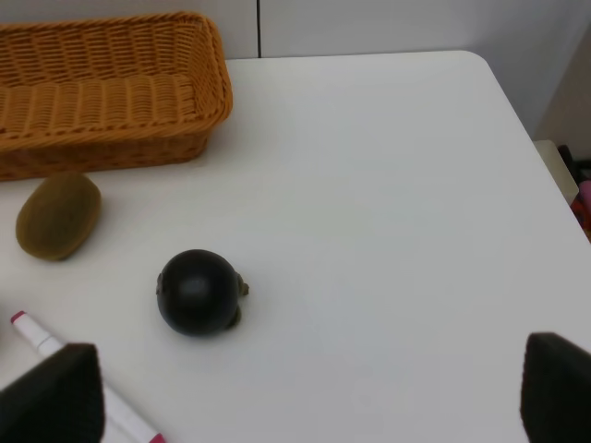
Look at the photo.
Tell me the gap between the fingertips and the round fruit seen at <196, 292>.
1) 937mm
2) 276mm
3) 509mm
2
